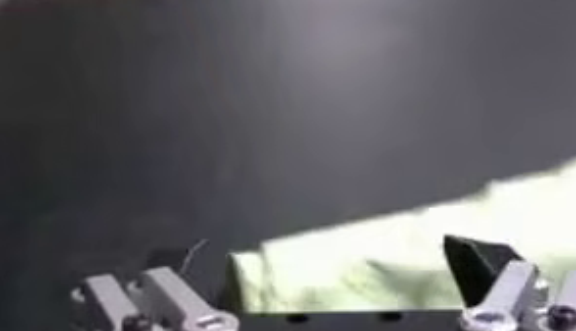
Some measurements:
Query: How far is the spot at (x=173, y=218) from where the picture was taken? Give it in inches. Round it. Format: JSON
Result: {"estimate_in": 14}
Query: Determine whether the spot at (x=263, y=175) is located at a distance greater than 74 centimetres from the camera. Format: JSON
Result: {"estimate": false}
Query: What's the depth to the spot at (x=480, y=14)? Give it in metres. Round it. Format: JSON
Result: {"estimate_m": 0.52}
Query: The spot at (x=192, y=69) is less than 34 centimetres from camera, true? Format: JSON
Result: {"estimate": false}
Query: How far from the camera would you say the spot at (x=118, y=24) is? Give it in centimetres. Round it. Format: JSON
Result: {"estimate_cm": 54}
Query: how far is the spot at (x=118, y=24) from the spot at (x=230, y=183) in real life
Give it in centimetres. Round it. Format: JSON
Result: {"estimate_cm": 24}
